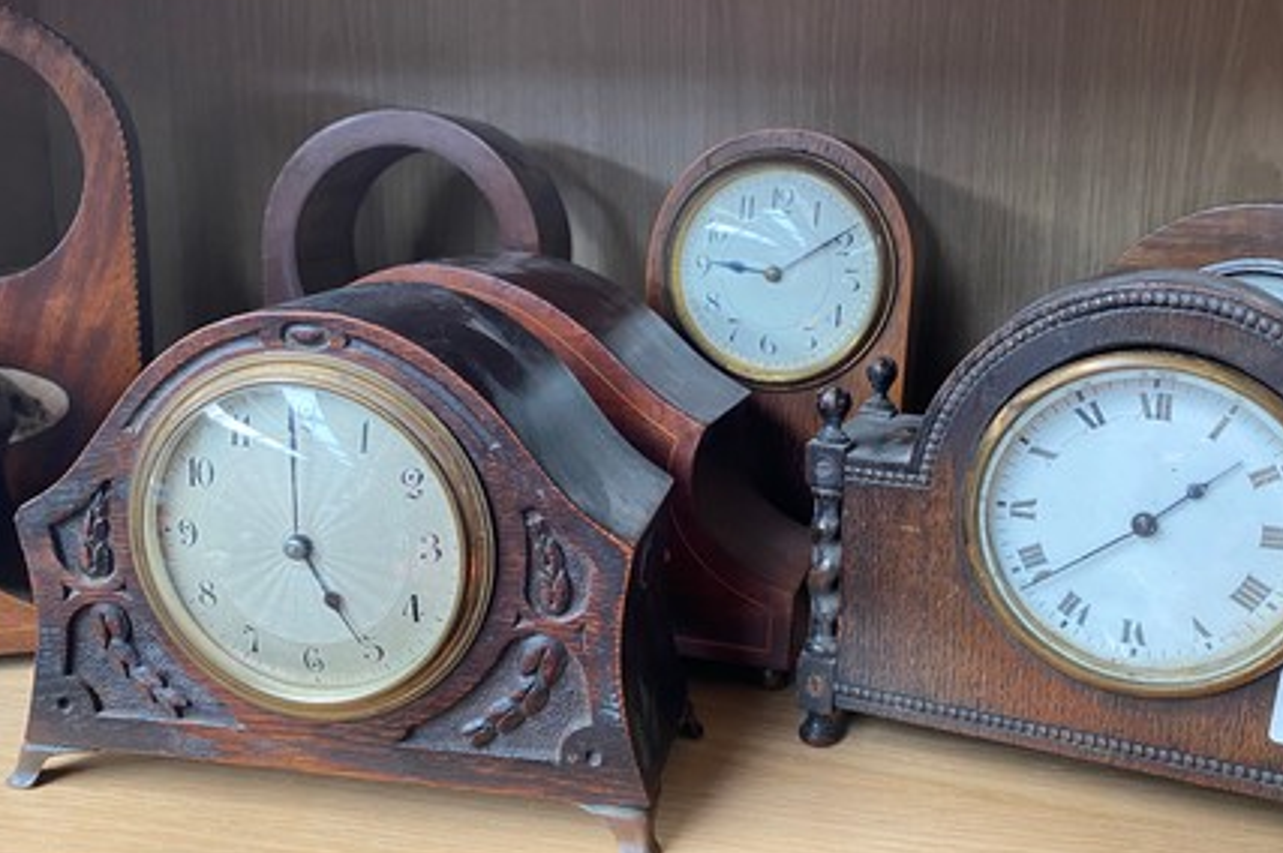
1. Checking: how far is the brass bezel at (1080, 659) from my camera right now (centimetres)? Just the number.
42.4
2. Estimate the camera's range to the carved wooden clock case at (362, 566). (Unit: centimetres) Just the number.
41.1
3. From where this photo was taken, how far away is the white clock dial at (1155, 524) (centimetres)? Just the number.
41.1
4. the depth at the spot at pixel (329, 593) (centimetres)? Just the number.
41.2
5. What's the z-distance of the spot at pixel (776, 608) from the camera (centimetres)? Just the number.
48.5
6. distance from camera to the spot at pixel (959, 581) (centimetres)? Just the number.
43.7
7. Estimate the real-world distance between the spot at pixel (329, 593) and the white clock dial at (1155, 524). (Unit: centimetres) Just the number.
21.6
